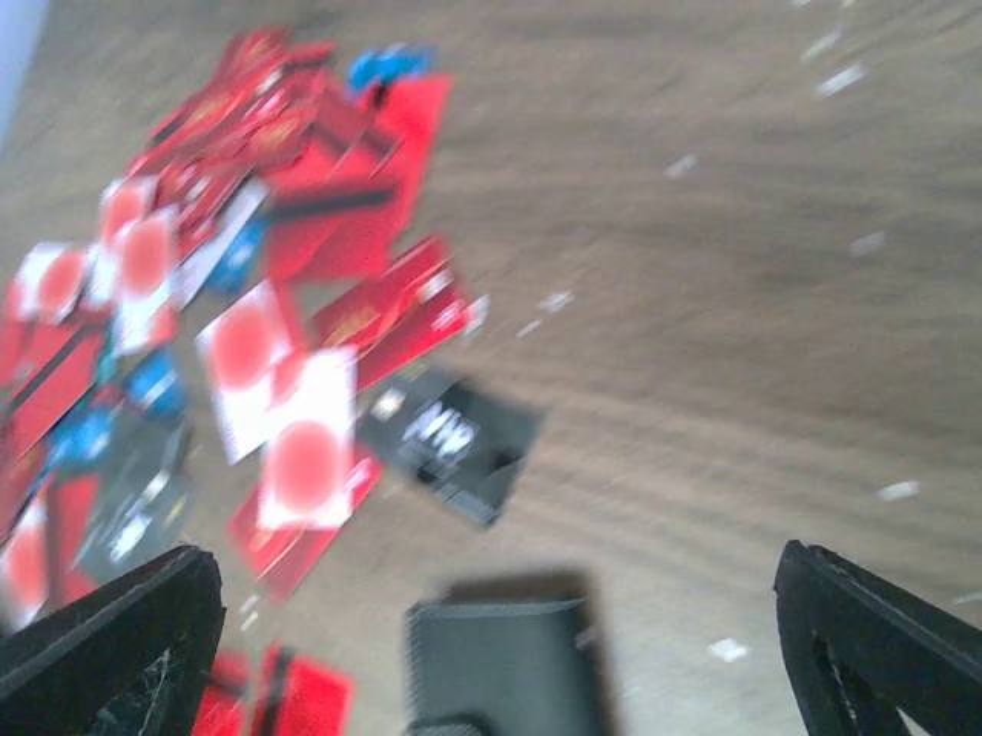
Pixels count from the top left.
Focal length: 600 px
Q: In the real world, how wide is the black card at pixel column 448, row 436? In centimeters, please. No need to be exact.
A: 5
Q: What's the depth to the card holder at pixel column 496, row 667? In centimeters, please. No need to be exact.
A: 23
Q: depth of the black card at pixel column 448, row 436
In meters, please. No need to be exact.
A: 0.27
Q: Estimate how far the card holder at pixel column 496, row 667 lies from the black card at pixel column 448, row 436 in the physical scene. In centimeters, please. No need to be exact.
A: 10
